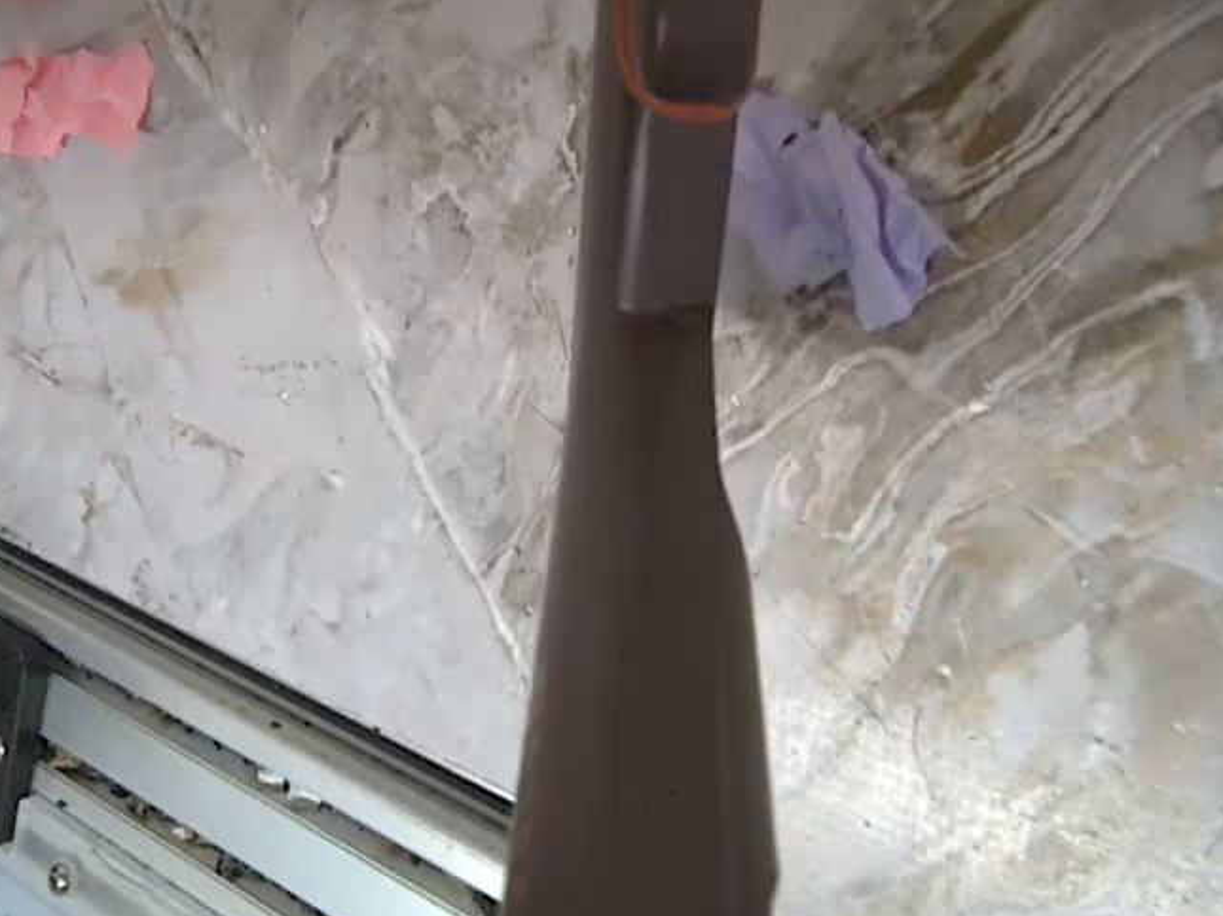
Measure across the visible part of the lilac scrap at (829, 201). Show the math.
Real span ~ 3.7 cm
Endpoints: (765, 267), (876, 155)
Apparent span = sqrt((876 - 765)**2 + (267 - 155)**2) = 158 px
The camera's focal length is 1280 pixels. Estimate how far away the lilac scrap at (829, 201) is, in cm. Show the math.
Depth = focal length * real span / apparent span = 1280 * 3.7 / 158 = 30.0 cm
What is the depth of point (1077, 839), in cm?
27.7
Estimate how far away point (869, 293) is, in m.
0.306
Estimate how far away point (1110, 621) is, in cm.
27.6
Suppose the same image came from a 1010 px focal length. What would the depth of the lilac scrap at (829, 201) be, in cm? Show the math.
Depth = focal length * real span / apparent span = 1010 * 3.7 / 158 = 23.7 cm
